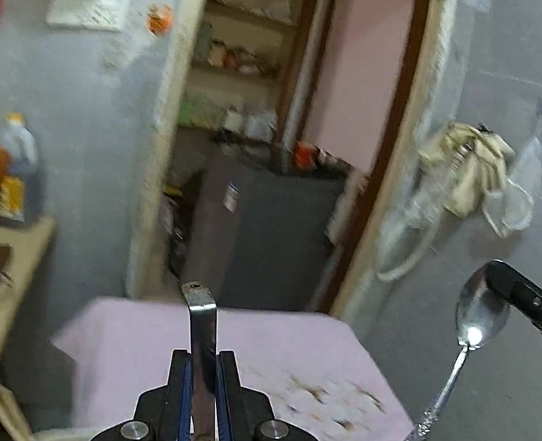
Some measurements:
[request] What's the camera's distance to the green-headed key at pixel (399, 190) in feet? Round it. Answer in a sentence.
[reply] I'd need a view that shows the green-headed key, and this one doesn't.
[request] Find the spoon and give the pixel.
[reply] (474, 319)
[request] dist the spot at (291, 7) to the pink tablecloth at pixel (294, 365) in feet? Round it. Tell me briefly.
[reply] Roughly 7 ft.
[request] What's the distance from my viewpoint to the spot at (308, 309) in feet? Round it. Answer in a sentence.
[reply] It's 5 ft away.
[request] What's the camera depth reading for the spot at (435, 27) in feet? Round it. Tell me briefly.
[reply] Approximately 3 ft.
